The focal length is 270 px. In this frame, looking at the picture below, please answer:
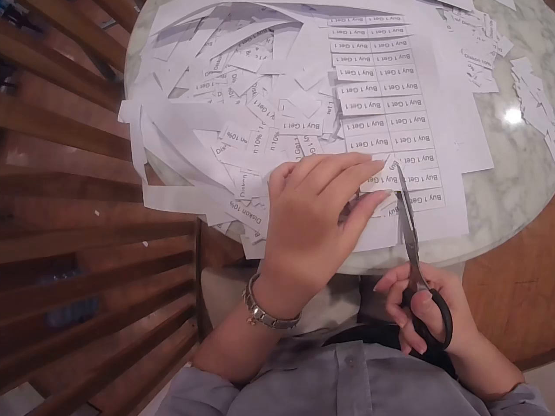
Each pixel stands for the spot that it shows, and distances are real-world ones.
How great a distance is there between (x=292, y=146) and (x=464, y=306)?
0.20 metres

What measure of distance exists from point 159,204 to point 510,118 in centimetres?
40.4

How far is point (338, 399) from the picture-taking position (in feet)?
0.64

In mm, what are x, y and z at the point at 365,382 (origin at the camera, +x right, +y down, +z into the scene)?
(76, 165, 203)

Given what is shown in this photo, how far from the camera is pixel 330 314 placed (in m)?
0.34

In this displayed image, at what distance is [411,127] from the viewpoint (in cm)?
21.0

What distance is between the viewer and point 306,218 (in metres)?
0.17

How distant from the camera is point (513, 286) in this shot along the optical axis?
776 mm

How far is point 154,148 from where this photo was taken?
272mm

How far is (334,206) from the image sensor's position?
0.16m

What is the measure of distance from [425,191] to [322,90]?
0.13 m

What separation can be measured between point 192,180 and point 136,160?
95mm

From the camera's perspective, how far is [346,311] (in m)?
0.35

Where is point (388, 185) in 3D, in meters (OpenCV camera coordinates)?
(0.089, -0.019, 0.204)

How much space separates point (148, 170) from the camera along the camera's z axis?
0.28 m

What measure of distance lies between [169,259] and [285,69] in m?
0.74

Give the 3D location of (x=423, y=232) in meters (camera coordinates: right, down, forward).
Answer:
(0.124, 0.021, 0.204)

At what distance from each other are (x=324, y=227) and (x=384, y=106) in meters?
0.13
